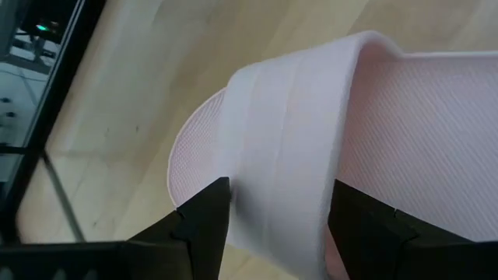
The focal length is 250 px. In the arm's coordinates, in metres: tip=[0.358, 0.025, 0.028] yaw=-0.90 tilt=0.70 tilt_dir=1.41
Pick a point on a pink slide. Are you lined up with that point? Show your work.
Pink slide: pixel (312, 155)
Where the gripper would land, going straight down: (274, 186)
Offset right in the image: about 0.022 m
Offset up in the image: about 0.011 m
Image right, in the arm's axes = (cos(yaw), sin(yaw)) = (cos(-0.90), sin(-0.90)) = (0.622, -0.783)
Image up, in the arm's axes = (-sin(yaw), cos(yaw)) = (0.783, 0.622)
Move = offset right * image right + offset up * image up = 0.022 * (0.622, -0.783) + 0.011 * (0.783, 0.622) = (0.022, -0.010) m
New position = tip + move = (0.358, 0.025) + (0.022, -0.010) = (0.380, 0.015) m
Distance to move = sqrt(0.022^2 + (-0.010)^2) = 0.024 m
Lined up (within 0.02 m)? 0.024 >= 0.02, so no
